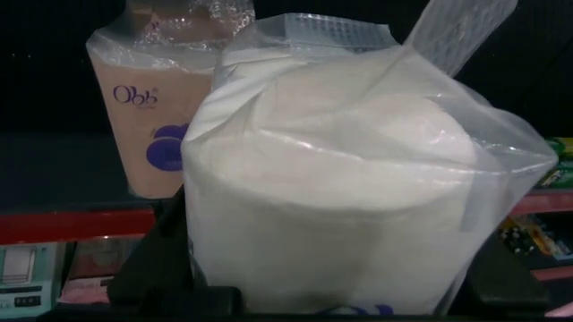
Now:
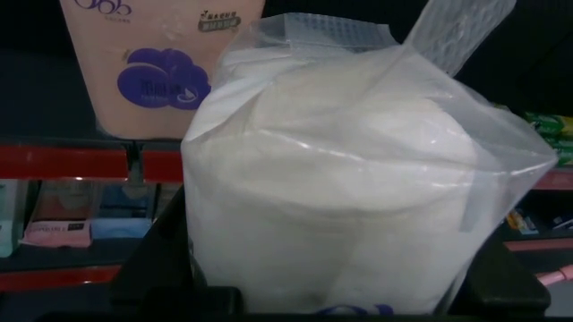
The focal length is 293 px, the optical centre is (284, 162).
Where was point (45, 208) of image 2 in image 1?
[80, 267]
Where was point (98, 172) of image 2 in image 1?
[130, 229]
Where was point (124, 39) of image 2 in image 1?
[151, 121]
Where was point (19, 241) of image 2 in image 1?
[57, 300]
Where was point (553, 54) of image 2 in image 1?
[544, 79]
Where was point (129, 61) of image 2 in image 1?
[155, 136]
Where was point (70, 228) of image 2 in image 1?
[102, 284]
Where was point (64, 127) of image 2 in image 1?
[102, 193]
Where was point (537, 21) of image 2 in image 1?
[519, 52]
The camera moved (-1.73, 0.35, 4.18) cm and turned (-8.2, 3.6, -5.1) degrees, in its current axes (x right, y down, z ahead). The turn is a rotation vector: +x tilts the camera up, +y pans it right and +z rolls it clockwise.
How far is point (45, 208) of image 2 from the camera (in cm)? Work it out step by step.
Match in image 1: (80, 267)
Lens distortion: small
Without the rotation = (80, 267) rotated by (8.2, -3.6, 5.1) degrees = (53, 206)
Disparity in x = 53 - 45 = 8 px, too small to triangulate
Estimated depth ≈ 60.3 cm
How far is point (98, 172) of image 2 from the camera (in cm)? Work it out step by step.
Match in image 1: (130, 229)
Lens distortion: small
Without the rotation = (130, 229) rotated by (8.2, -3.6, 5.1) degrees = (105, 173)
Disparity in x = 105 - 98 = 7 px, too small to triangulate
Estimated depth ≈ 32.1 cm
